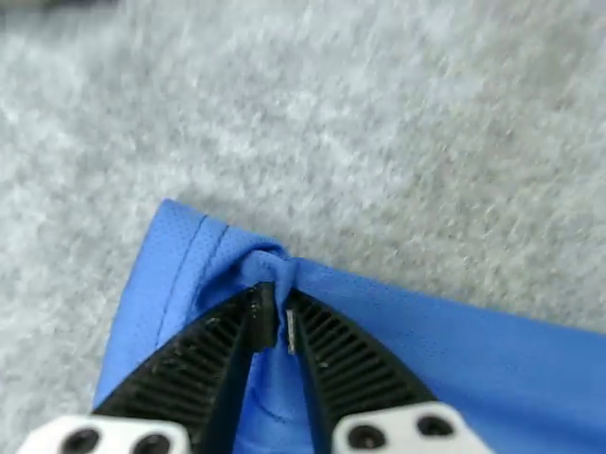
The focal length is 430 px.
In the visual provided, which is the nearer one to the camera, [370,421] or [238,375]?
[370,421]

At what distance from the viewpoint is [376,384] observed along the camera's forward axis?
8.8 centimetres

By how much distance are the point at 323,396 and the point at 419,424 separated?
1.9cm

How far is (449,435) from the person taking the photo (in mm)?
73

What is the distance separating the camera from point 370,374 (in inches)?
3.59

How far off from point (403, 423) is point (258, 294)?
5.8cm

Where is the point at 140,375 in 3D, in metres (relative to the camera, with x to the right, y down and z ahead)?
(-0.031, 0.032, 0.089)

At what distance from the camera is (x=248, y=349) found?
114mm

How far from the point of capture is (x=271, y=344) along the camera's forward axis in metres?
0.122

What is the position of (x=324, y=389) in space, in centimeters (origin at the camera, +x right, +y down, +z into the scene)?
(0.7, 3.4, 8.7)

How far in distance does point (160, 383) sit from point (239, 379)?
0.022 m

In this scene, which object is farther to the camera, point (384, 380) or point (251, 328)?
point (251, 328)

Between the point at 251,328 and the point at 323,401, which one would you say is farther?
the point at 251,328

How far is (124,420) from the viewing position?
0.252ft

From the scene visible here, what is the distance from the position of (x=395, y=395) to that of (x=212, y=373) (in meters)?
0.038

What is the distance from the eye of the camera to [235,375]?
100 mm

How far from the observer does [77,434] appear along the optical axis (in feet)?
0.240

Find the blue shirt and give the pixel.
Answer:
[454, 341]
